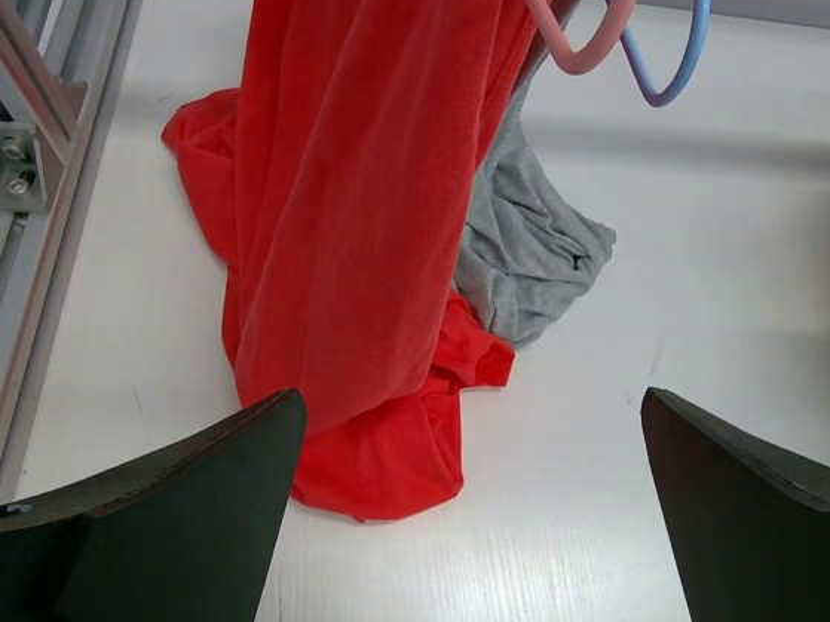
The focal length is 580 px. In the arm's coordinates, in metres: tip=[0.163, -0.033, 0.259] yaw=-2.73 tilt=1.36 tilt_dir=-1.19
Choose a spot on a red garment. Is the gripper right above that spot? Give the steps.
Red garment: pixel (328, 172)
Where the gripper would land: (408, 540)
Error right in the picture: about -0.051 m
Error up in the picture: about 0.110 m
Picture right, in the arm's axes = (cos(yaw), sin(yaw)) = (cos(-2.73), sin(-2.73)) = (-0.916, -0.400)
Picture up, in the arm's axes = (-sin(yaw), cos(yaw)) = (0.400, -0.916)
Move = error right * picture right + error up * picture up = -0.051 * (-0.916, -0.400) + 0.110 * (0.400, -0.916) = (0.091, -0.080) m
Goal = tip + move = (0.163, -0.033) + (0.091, -0.080) = (0.254, -0.113) m
Distance to move = sqrt(0.091^2 + (-0.080)^2) = 0.121 m
Lined up (within 0.02 m)? 0.121 >= 0.02, so no
